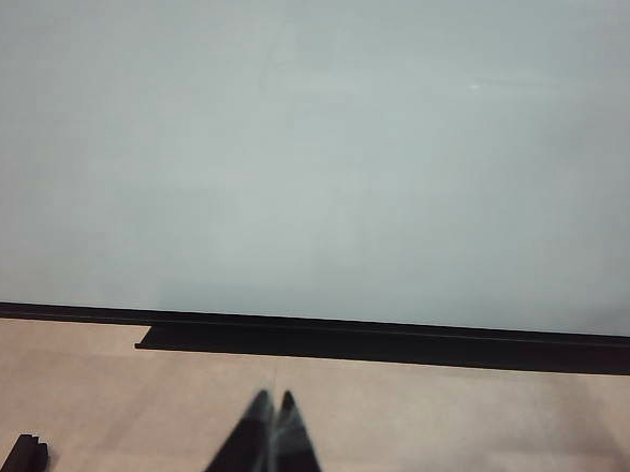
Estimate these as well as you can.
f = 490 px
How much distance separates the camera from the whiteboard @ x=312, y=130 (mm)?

about 524 mm

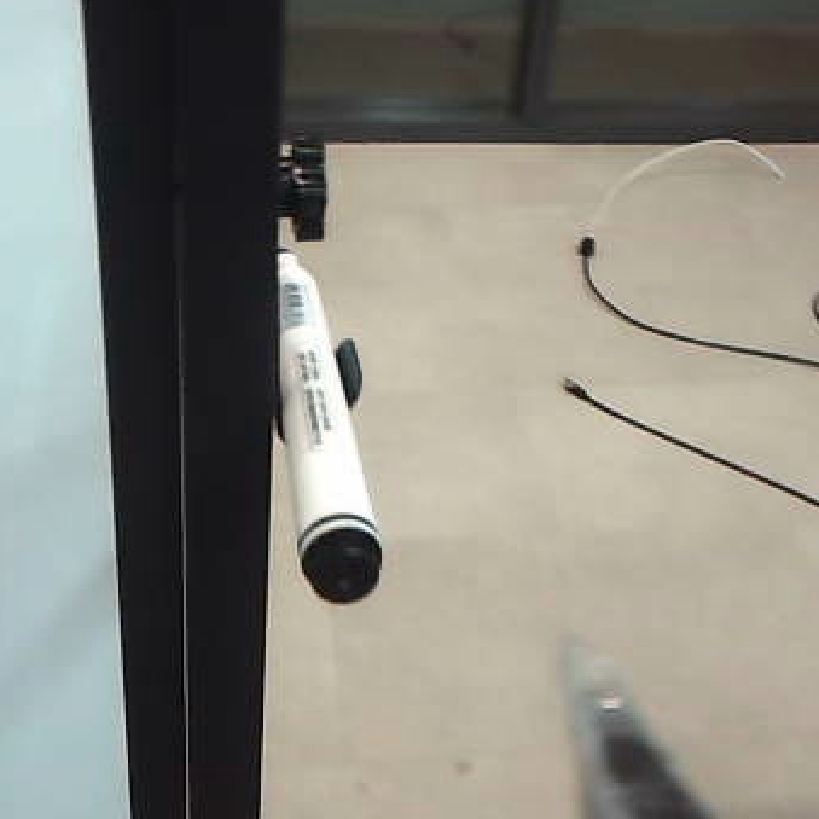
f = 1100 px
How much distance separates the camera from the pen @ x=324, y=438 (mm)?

about 222 mm

